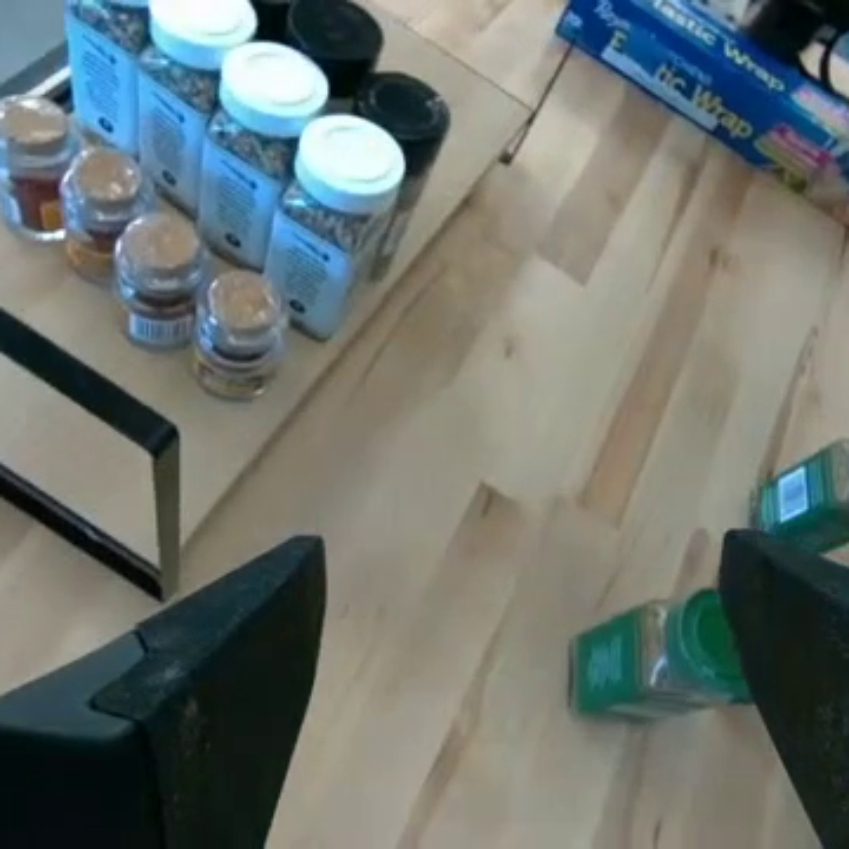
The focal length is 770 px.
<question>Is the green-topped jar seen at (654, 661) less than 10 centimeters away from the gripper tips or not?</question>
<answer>no</answer>
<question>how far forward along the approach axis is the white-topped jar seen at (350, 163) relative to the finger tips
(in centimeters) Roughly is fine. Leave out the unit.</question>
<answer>24</answer>
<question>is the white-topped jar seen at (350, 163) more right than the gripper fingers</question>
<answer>no</answer>
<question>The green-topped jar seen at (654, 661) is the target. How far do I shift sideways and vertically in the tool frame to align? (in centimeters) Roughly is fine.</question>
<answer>8 to the right, 15 down</answer>
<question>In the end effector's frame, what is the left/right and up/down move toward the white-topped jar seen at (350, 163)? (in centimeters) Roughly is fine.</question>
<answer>5 to the left, 5 up</answer>
